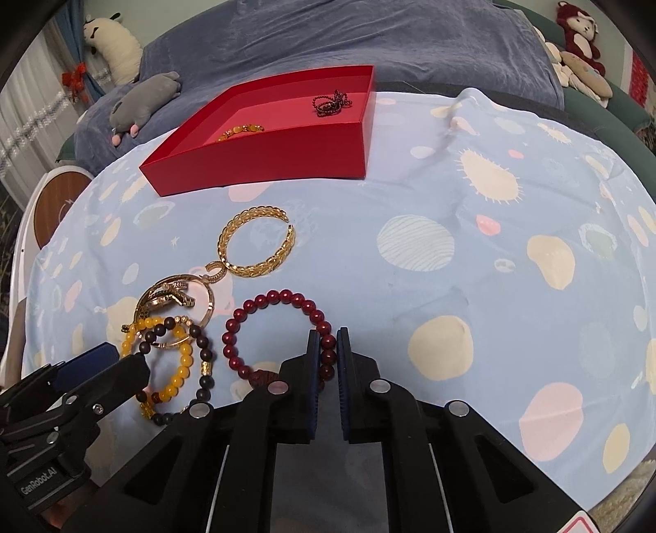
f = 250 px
Q: What's the camera depth reading for point (304,244)? Report lengths in cm. Number only.
A: 16.5
Q: For this image, determine the depth of point (206,156). Report lengths in cm. Number only.
A: 19.1
Q: Which one's nearer, point (506,117) or point (168,313)?
A: point (168,313)
Q: depth from camera for point (486,344)
Report lengths in cm. Number only.
A: 11.0
Q: Camera distance of point (537,312)? Report lengths in cm. Number only.
A: 11.1
Q: What is the Euclidean distance between point (168,313) and point (537,312)? Report lengths in cm. Number only.
A: 24.0
Q: Quick sanity check: point (152,163) more than 10 centimetres out from the camera? Return a boolean.
A: True
Q: Please determine how far apart point (304,244) and point (486,344) are. Report lengths in cm. Number only.
A: 12.5
